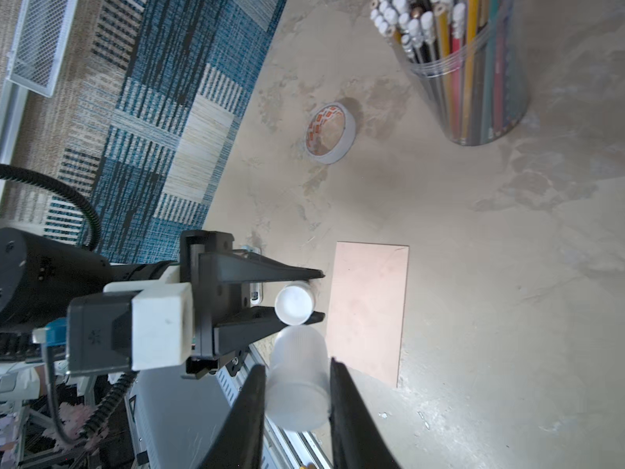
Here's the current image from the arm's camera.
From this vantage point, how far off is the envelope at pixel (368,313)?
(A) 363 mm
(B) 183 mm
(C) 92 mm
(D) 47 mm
(A) 363 mm
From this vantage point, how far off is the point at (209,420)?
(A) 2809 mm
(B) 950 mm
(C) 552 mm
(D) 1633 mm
(C) 552 mm
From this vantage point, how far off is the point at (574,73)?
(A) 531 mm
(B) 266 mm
(B) 266 mm
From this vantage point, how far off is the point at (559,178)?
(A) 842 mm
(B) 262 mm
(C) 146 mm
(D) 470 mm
(B) 262 mm
